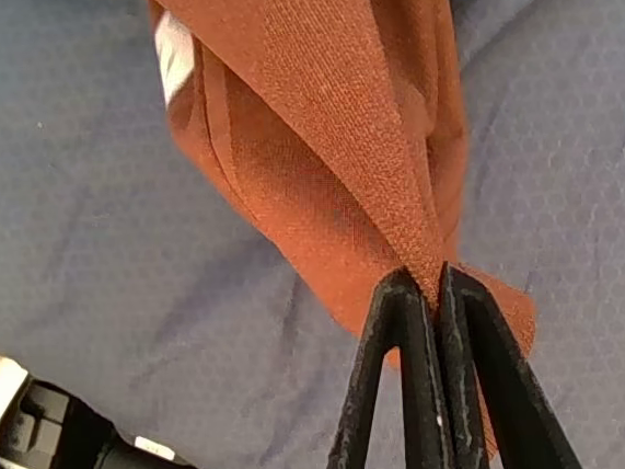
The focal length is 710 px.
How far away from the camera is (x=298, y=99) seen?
136 millimetres

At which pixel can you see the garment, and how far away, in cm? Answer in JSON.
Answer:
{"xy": [303, 37], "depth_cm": 13.5}

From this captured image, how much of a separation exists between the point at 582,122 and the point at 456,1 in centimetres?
6.6

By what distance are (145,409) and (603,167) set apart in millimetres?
213

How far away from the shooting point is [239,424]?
0.956 ft

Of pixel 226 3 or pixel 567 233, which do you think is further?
pixel 567 233

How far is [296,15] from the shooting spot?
13.6 centimetres

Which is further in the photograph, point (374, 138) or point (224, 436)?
point (224, 436)

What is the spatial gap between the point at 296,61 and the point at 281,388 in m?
0.177

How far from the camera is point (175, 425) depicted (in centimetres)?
30.2

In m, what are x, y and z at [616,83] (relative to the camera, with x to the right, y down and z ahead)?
(0.111, -0.055, 0.251)

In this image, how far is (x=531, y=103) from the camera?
0.849ft

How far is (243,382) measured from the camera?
11.36 inches

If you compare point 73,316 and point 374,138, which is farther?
point 73,316

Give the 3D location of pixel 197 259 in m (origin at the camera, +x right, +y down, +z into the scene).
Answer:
(-0.046, 0.011, 0.289)

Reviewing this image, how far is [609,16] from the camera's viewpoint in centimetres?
25.2

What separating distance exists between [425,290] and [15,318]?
0.252 m

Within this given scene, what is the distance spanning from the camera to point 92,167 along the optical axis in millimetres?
297
